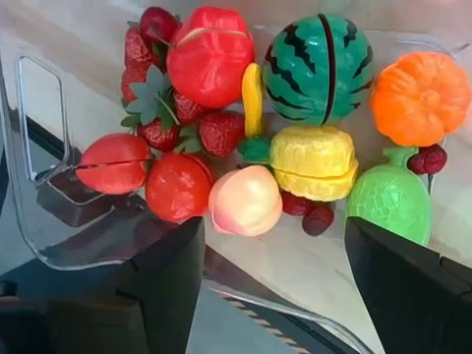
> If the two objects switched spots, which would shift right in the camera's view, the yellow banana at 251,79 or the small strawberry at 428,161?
the yellow banana
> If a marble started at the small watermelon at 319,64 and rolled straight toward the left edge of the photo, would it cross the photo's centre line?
yes
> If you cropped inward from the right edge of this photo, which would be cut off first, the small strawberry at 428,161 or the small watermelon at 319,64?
the small strawberry
